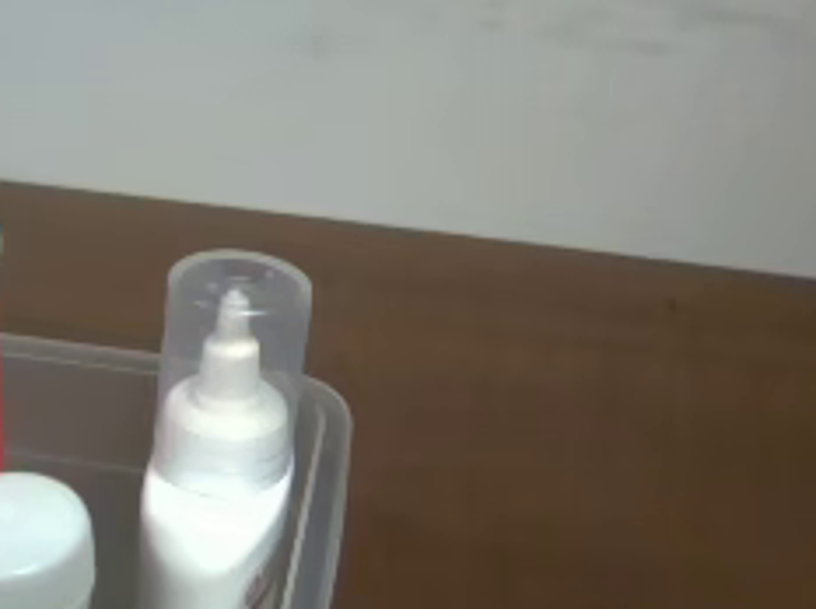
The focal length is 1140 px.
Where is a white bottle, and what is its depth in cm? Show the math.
Position in the image: (215, 491)
Opposite edges: (140, 517), (280, 532)
Span in pixels = sqrt((280 - 140)^2 + (532 - 517)^2) = 141 px
Real span: about 2.9 cm
Depth = focal length * real span / span in pixels = 1140 * 2.9 / 141 = 23.4 cm
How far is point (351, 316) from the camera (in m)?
0.539
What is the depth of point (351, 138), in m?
0.613
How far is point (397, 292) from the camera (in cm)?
56.4
